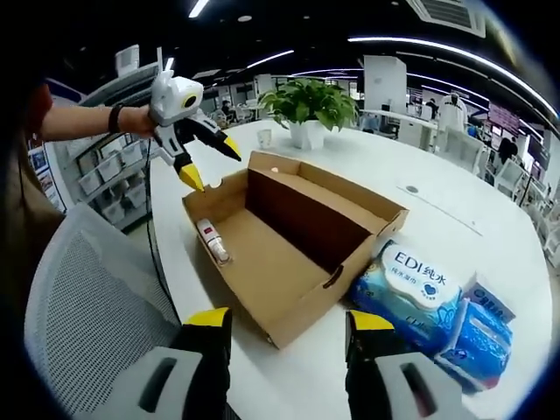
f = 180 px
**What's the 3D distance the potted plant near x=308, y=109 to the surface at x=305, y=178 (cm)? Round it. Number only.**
29

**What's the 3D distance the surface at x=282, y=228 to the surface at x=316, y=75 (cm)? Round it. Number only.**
662

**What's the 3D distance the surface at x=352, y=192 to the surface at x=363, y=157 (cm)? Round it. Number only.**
35

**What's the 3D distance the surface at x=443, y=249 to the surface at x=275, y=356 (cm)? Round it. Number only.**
34

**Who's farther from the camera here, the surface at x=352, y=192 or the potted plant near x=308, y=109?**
potted plant near x=308, y=109

